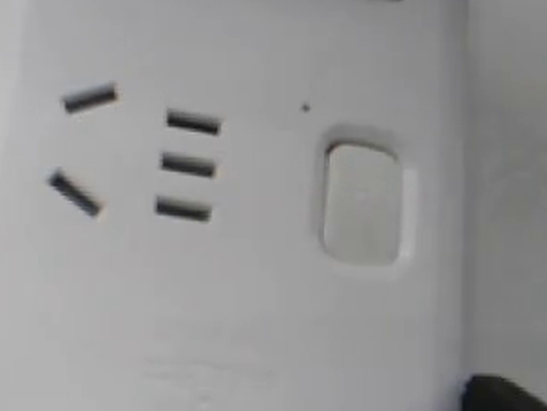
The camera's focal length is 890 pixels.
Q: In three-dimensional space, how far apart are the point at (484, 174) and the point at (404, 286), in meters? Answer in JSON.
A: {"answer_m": 0.050}
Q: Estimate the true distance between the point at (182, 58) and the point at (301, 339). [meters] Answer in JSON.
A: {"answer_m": 0.039}
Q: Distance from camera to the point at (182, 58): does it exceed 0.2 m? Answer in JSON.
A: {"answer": false}
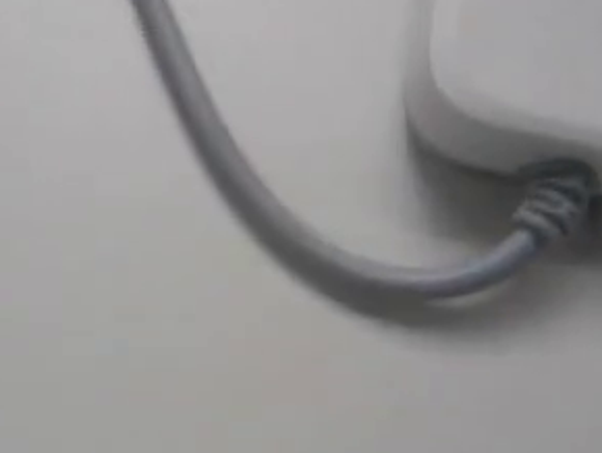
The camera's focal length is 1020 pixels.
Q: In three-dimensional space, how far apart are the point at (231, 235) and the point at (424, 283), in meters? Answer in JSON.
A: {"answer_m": 0.042}
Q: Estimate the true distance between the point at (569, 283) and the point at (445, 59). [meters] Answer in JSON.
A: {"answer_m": 0.056}
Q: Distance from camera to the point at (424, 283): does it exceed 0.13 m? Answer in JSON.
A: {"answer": true}
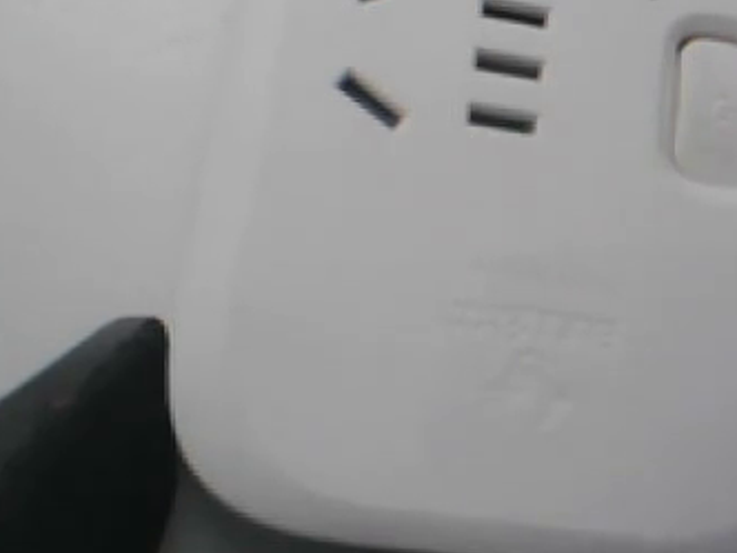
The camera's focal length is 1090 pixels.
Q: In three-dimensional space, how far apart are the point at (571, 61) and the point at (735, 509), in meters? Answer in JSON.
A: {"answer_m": 0.046}
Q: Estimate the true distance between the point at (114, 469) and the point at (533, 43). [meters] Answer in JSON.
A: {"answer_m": 0.058}
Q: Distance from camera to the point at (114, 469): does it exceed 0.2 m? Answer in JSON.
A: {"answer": false}
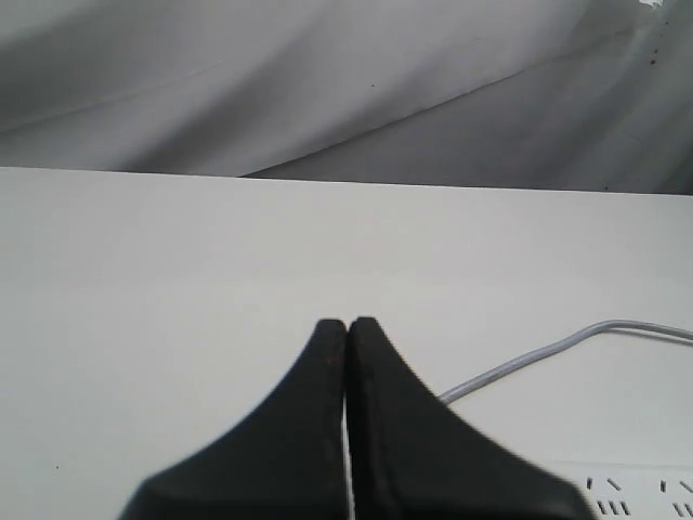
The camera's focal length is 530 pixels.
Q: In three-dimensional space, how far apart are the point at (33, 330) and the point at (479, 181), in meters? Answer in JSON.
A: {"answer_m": 0.852}
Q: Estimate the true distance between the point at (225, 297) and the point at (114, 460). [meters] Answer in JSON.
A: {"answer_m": 0.174}
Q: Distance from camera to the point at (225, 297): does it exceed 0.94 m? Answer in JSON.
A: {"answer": false}
